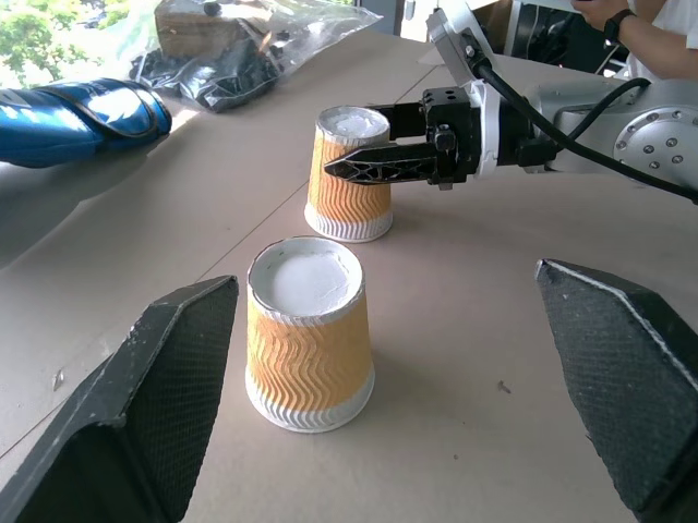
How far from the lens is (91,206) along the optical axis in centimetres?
36.3

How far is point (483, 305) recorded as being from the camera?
0.290 m

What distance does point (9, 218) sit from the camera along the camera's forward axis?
0.348 m

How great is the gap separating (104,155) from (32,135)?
0.355ft

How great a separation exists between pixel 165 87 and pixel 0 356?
0.360m

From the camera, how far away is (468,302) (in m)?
0.292

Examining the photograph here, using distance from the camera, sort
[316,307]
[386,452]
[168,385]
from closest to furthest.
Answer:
[168,385], [316,307], [386,452]

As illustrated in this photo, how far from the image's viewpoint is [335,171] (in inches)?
11.59

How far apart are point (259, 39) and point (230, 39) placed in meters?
0.033

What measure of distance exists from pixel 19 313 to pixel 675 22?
45.21 inches

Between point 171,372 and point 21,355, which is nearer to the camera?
point 171,372

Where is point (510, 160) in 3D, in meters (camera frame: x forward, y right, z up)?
(0.276, 0.105, 0.068)

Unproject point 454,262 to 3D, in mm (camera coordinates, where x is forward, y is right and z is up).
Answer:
(321, 79, 2)

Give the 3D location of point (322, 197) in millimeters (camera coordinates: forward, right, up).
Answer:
(325, -19, 51)

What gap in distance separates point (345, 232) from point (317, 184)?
0.043 meters

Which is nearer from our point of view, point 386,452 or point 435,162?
point 386,452

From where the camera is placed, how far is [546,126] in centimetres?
24.1

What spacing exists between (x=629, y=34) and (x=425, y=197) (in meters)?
0.779

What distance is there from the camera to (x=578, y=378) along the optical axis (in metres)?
0.084

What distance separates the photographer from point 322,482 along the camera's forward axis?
207 mm

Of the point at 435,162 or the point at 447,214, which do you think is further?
the point at 447,214

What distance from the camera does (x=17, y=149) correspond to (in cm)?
30.7

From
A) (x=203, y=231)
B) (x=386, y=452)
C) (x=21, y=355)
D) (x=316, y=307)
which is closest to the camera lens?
(x=316, y=307)
